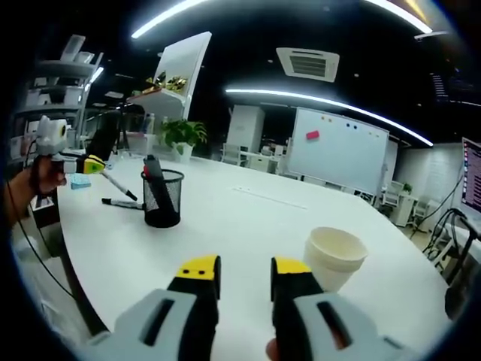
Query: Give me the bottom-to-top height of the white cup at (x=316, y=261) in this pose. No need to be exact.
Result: Approx. 10 cm.
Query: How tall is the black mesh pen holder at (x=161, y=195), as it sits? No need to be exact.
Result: Approx. 10 cm.
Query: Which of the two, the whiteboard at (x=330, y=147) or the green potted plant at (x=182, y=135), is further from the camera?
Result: The whiteboard.
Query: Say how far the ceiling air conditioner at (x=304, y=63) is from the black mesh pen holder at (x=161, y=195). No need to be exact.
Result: Approx. 277 cm.
